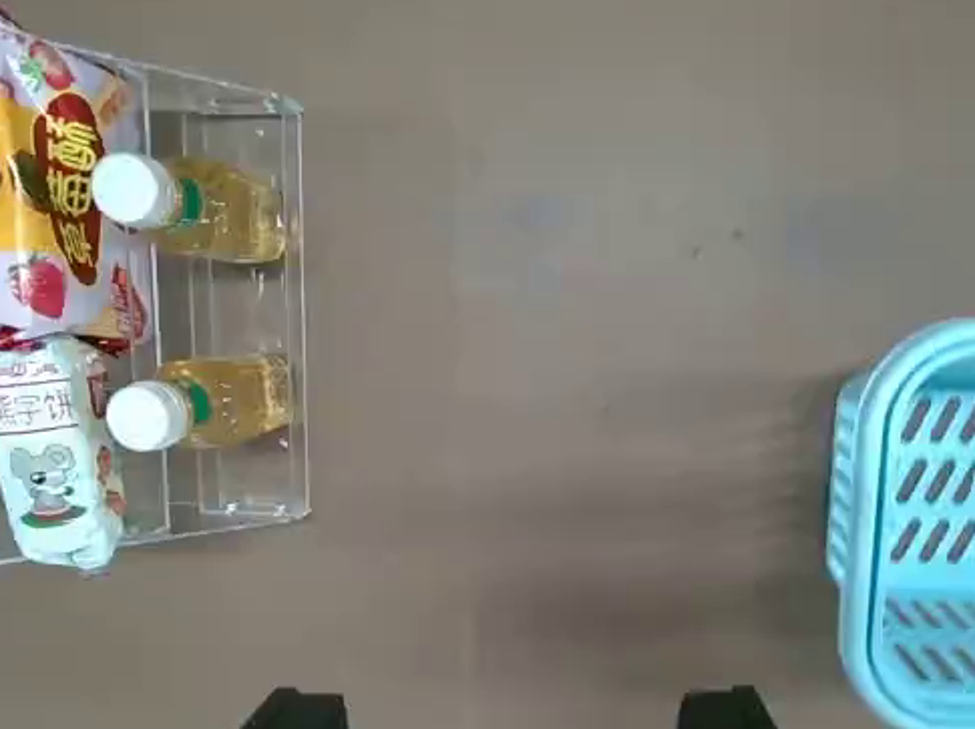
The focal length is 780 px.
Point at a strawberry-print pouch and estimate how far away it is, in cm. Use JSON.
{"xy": [31, 111], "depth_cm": 42.7}
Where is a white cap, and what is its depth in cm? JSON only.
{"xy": [147, 416], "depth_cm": 44.9}
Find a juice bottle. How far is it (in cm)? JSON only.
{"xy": [202, 205], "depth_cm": 47.3}
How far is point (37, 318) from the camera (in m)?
0.430
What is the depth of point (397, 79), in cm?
56.4
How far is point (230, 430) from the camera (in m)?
0.516
